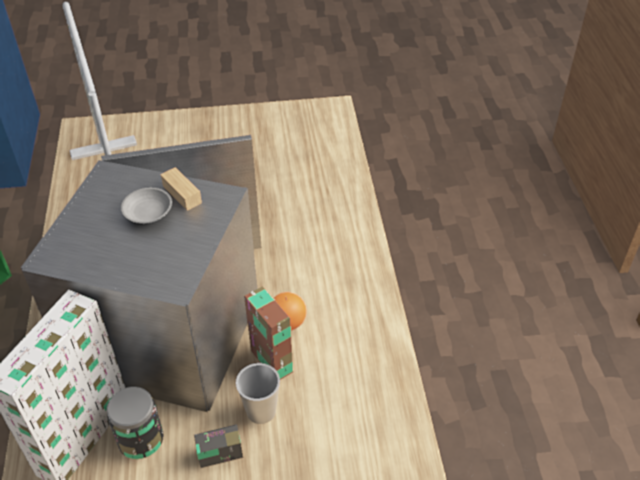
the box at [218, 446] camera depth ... 1.35 meters
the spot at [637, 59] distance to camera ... 2.50 meters
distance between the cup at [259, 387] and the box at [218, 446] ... 0.14 meters
